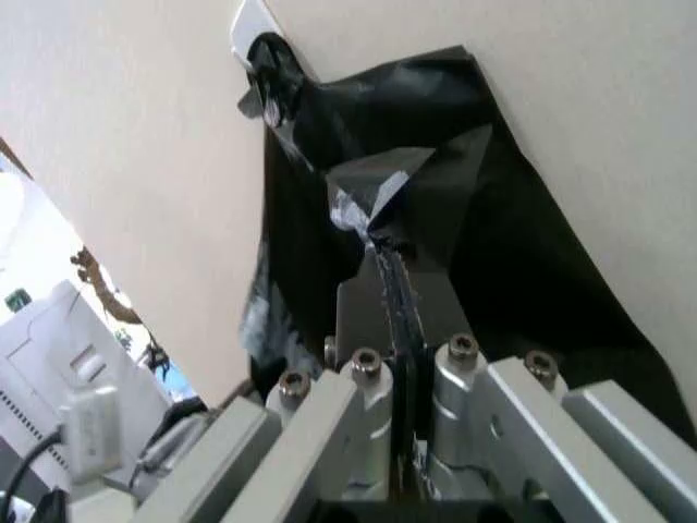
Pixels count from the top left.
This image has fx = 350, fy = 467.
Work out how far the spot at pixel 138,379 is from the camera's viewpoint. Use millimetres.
Somewhere near 1241 millimetres.
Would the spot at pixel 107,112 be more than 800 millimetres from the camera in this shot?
no
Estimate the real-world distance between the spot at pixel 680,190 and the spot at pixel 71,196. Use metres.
roughly 0.828 metres
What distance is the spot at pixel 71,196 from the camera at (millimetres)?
Close to 626 millimetres.
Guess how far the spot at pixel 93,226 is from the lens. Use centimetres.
Roughly 63.9 centimetres.
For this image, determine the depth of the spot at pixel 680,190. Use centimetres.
Maybe 25.6 centimetres.
